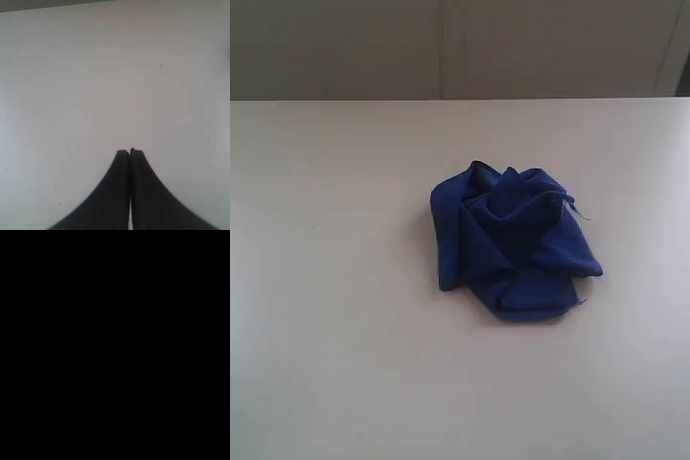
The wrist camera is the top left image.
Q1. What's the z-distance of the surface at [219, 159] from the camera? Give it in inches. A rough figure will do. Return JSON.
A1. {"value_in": 11}

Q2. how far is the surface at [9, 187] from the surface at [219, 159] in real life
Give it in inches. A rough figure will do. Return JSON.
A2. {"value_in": 9}

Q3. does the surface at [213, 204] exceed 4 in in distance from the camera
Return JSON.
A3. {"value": true}

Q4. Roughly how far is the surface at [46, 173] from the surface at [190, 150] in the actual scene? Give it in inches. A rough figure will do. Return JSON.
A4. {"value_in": 7}

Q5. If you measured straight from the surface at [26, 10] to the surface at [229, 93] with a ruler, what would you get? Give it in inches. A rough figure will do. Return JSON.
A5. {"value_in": 23}

